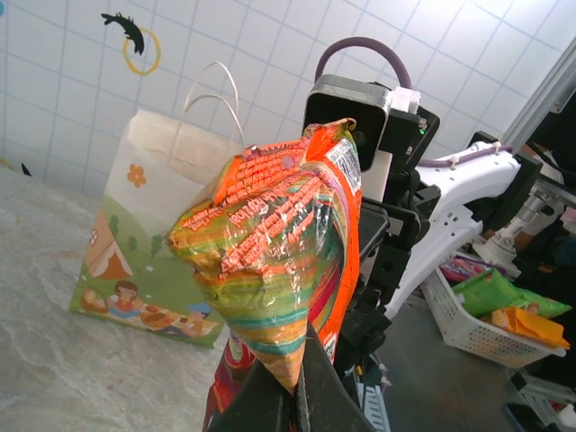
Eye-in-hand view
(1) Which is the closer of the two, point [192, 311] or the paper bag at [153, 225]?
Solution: the paper bag at [153, 225]
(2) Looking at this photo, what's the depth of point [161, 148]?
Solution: about 19.6 inches
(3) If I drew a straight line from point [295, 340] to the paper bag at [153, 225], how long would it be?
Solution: about 14.0 inches
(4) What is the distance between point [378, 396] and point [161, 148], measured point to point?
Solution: about 20.4 inches
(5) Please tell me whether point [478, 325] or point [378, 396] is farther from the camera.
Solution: point [478, 325]
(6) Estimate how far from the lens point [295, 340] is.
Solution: about 2.7 inches
